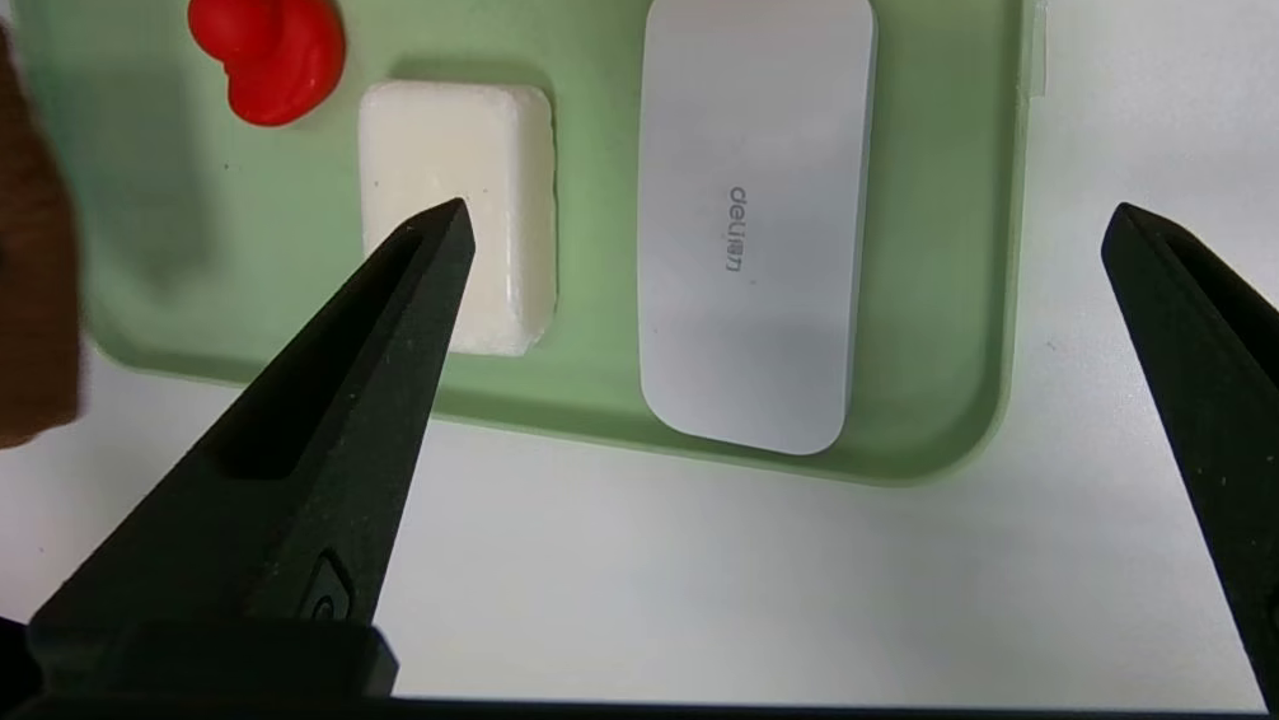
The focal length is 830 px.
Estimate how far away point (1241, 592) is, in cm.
9.1
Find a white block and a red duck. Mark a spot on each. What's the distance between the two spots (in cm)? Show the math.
White block: pixel (455, 139), depth ≈ 24.9 cm
Red duck: pixel (263, 22), depth ≈ 26.1 cm
Offset across the image ≈ 7.6 cm
Depth offset = 26.1 - 24.9 = 1.2 cm
Straight-line distance = √(offset across the image² + depth offset²) = √(7.6² + 1.2²) = 7.7 cm
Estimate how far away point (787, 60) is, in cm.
21.1
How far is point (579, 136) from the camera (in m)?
0.27
